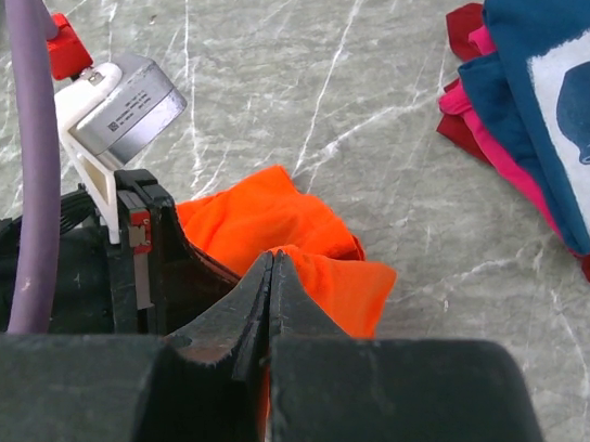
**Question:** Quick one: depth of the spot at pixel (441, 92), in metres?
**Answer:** 0.445 m.

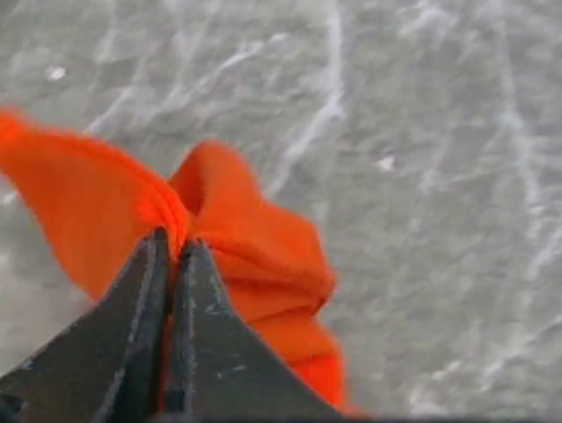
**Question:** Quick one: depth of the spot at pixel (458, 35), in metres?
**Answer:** 0.464 m.

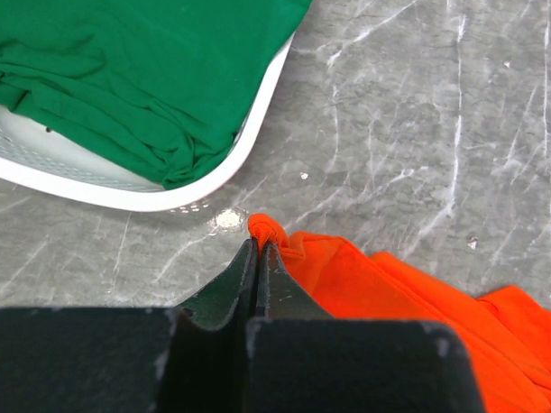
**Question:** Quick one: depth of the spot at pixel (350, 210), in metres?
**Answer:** 0.325 m.

